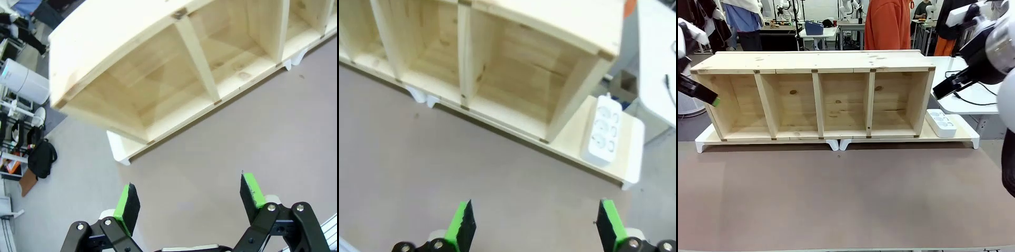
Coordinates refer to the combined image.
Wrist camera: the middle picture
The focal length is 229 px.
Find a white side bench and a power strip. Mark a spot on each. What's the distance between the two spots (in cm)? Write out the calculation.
White side bench: at (657, 37), depth ≈ 101.1 cm
Power strip: at (601, 126), depth ≈ 52.0 cm
Offset across the image ≈ 73.7 cm
Depth offset = 101.1 - 52.0 = 49.1 cm
Distance = sqrt(offset across the image^2 + depth offset^2) = sqrt(73.7^2 + 49.1^2) = 88.6 cm
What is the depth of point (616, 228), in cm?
10.4
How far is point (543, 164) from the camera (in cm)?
54.7
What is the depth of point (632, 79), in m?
1.723
